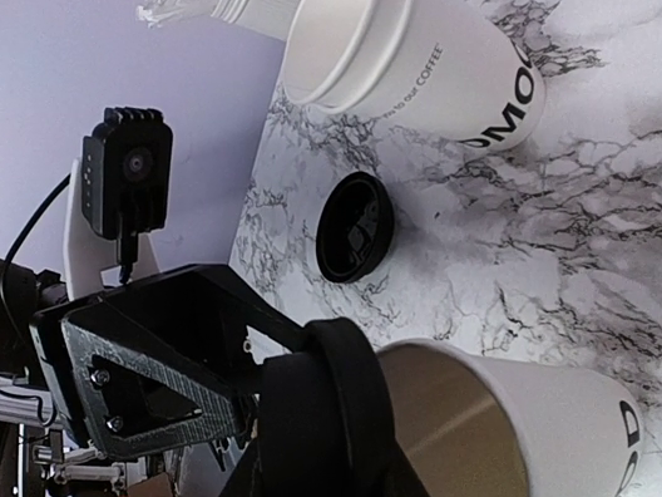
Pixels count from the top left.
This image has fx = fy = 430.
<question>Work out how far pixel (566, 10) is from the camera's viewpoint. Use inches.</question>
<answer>8 inches</answer>
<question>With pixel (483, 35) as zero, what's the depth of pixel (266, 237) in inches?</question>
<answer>15 inches</answer>
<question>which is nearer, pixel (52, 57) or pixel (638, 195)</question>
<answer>pixel (638, 195)</answer>
